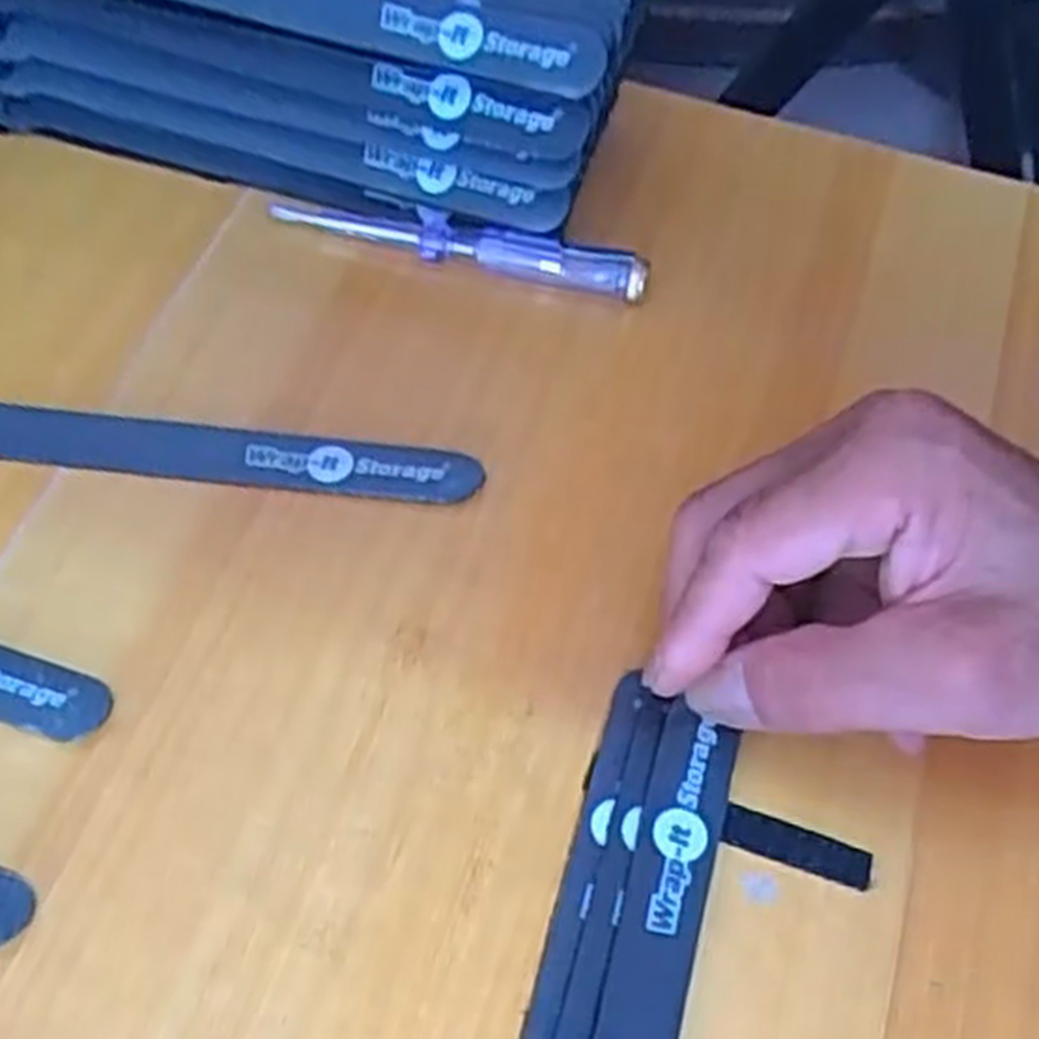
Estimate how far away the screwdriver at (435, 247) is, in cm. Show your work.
Edge pixels: (270, 204), (649, 283)
Real span parallel to the image plane ~ 12.1 cm
Span in the image = sqrt((649 - 270)**2 + (283 - 204)**2) = 387 px
Focal length ~ 1150 px
Depth = focal length * real span / span in the image = 1150 * 12.1 / 387 = 36.0 cm
